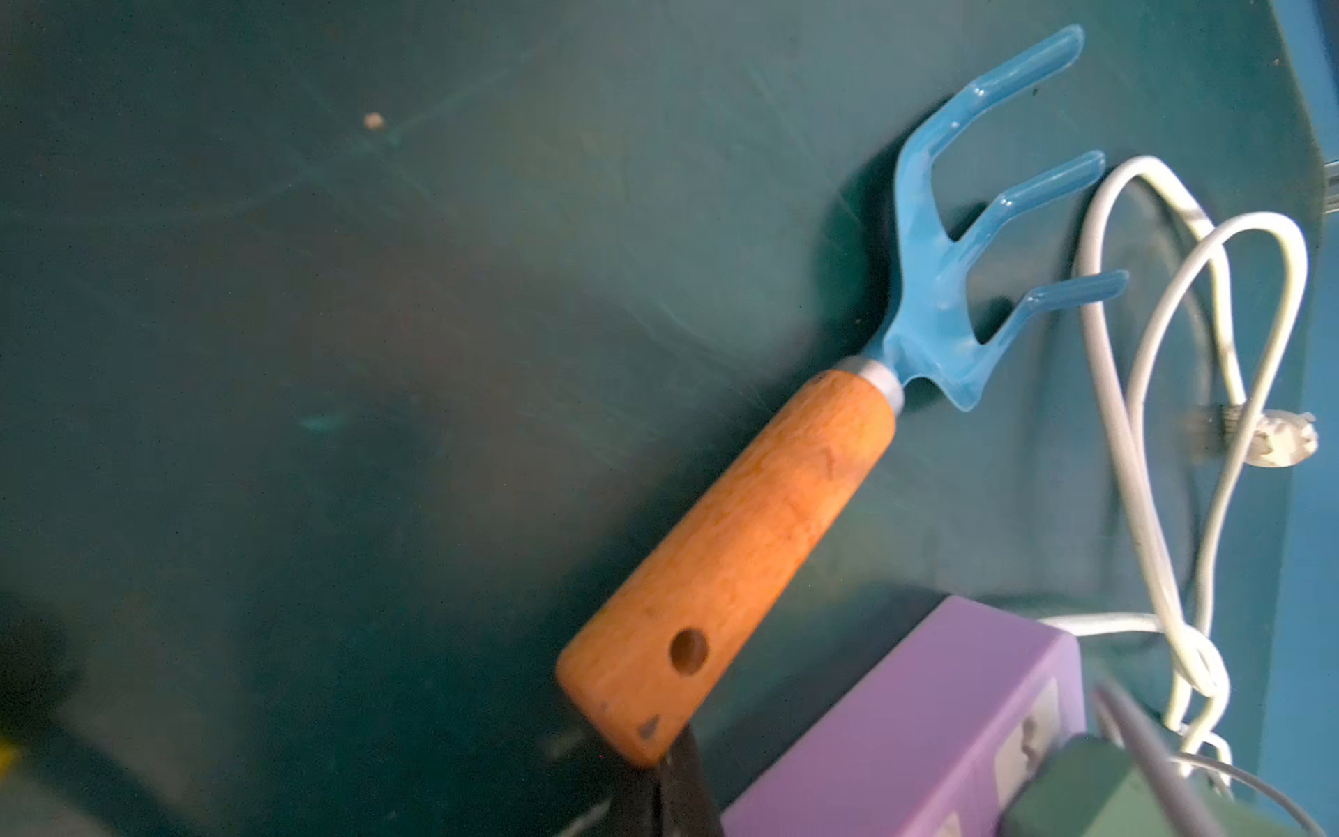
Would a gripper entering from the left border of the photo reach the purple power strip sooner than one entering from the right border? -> No.
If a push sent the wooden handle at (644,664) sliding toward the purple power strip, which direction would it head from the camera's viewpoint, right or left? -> Right.
